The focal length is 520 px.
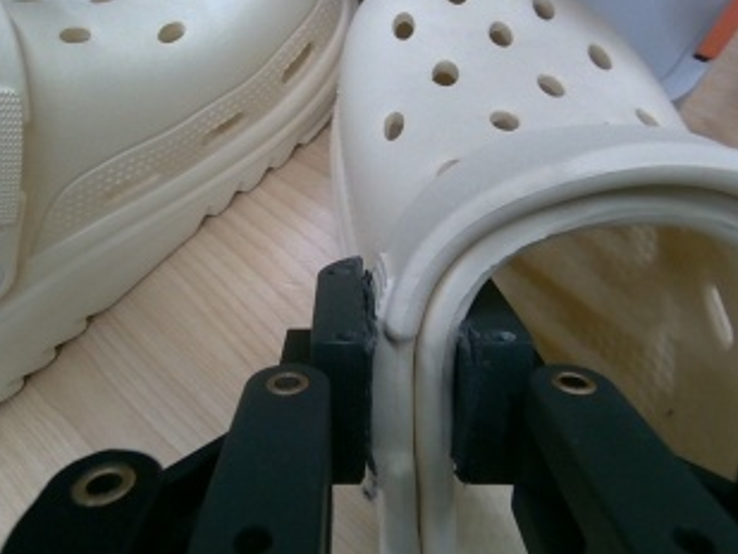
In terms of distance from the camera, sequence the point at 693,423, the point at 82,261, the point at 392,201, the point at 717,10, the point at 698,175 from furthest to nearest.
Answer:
1. the point at 717,10
2. the point at 82,261
3. the point at 693,423
4. the point at 392,201
5. the point at 698,175

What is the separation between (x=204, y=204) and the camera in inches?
7.68

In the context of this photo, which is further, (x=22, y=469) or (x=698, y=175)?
(x=22, y=469)

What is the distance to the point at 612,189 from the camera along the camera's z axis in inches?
3.24

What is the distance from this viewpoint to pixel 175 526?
0.062 m

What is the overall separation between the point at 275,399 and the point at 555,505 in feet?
0.130

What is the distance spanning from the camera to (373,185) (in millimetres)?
119

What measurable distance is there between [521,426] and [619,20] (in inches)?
7.34

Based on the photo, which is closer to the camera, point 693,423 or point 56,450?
point 693,423

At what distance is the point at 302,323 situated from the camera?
0.185m

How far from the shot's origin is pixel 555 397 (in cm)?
7.0

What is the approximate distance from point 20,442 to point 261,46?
16.4 cm

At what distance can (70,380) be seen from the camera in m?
0.189

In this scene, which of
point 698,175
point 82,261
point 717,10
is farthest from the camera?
point 717,10

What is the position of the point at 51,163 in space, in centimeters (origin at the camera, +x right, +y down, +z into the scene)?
(-9.0, -3.2, 14.4)

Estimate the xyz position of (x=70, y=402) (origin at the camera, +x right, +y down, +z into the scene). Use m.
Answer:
(-0.109, 0.046, 0.186)

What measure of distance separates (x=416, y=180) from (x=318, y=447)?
0.060 m

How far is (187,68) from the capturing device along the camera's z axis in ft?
0.522

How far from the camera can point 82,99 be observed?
143 mm

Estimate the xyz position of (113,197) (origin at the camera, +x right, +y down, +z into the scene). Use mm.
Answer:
(-83, -26, 166)

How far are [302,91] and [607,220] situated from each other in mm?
140

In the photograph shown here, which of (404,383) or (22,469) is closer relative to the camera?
(404,383)

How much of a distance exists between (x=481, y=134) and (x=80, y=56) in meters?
0.115
